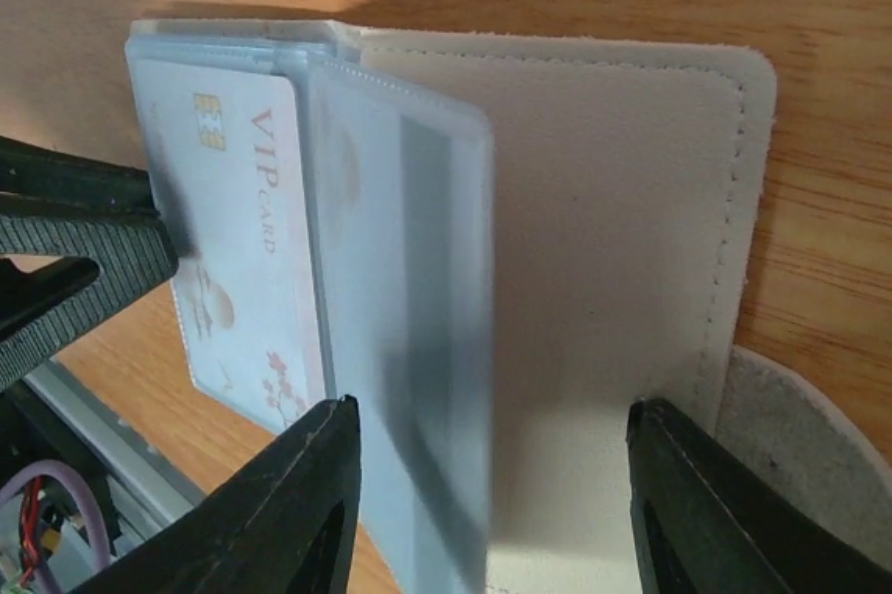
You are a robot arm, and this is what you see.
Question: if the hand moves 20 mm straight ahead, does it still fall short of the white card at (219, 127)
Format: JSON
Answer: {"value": true}

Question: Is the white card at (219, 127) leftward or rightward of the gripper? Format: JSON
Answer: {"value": "left"}

